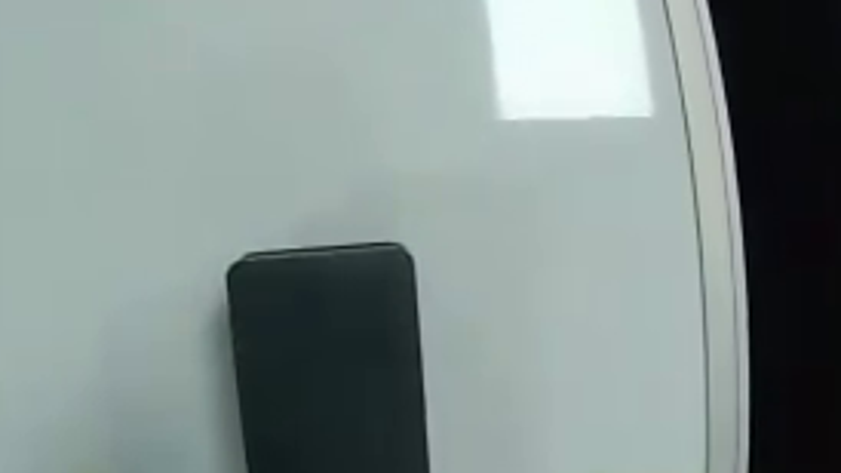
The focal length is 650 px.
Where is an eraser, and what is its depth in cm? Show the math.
Position in the image: (336, 440)
Endpoints: (244, 452), (424, 439)
Apparent size = sqrt((424 - 244)^2 + (452 - 439)^2) = 180 px
Actual size: about 4.6 cm
Distance = focal length * actual size / apparent size = 650 * 4.6 / 180 = 16.6 cm
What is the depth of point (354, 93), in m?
0.196
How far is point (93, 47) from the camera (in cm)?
19.4
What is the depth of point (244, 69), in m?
0.195
